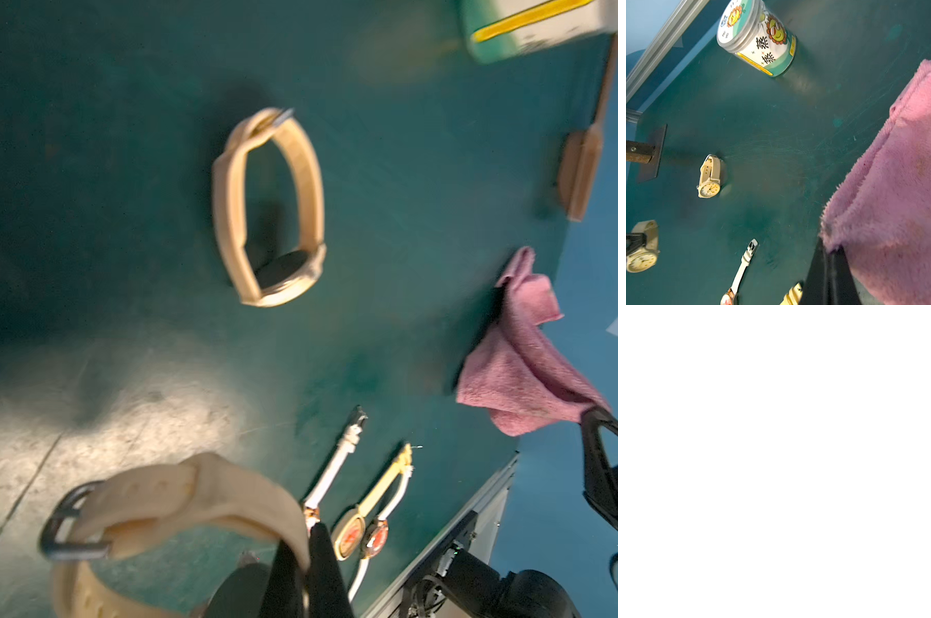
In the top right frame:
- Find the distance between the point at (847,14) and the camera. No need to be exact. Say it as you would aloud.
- Twenty-five centimetres
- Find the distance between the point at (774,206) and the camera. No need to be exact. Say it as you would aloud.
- Twenty-eight centimetres
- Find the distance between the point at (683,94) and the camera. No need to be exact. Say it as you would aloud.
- Sixty-four centimetres
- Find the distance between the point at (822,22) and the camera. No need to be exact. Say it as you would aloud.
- Twenty-eight centimetres
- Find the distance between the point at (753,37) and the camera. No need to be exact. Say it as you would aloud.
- Twenty-seven centimetres
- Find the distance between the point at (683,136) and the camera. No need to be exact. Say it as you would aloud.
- Fifty-six centimetres
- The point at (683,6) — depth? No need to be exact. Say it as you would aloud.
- Forty-nine centimetres
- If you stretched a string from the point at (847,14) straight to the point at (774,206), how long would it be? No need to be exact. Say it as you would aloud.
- Twenty-eight centimetres
